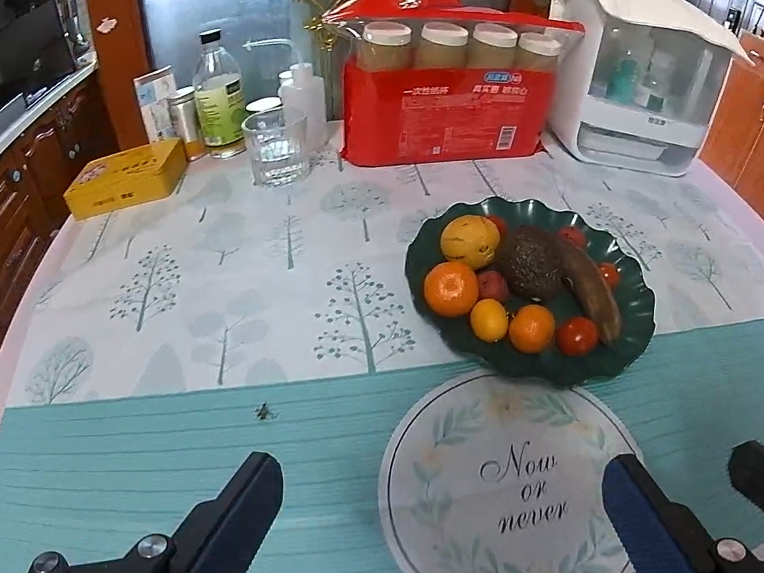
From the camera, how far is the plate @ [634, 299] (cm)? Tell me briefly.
Somewhere near 38.7 centimeters.

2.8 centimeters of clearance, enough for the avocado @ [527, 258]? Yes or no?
no

